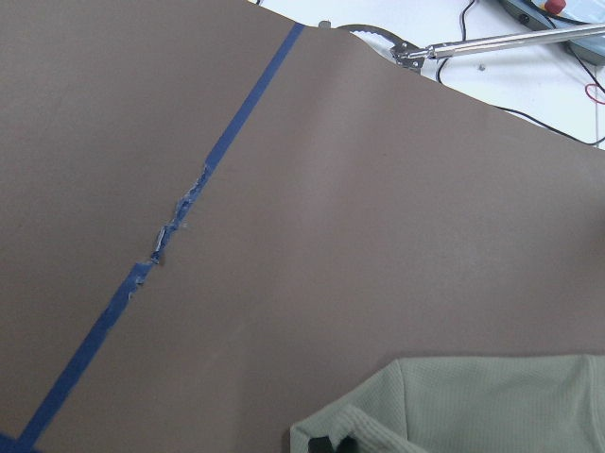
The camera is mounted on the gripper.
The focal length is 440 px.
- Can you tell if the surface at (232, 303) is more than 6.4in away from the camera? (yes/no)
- Yes.
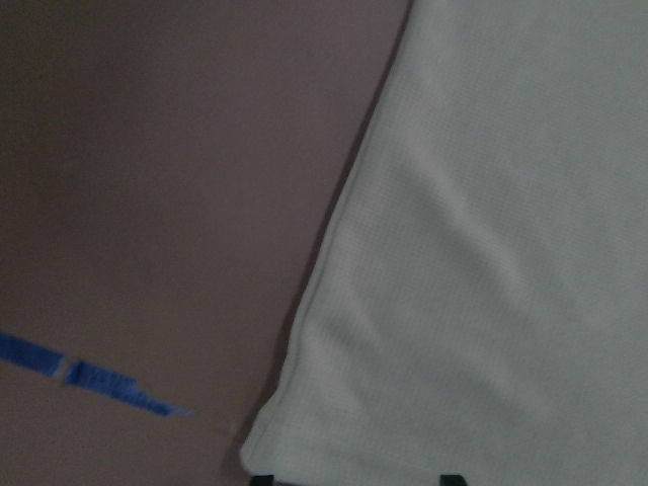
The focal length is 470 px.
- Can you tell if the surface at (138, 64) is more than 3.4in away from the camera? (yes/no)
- Yes.
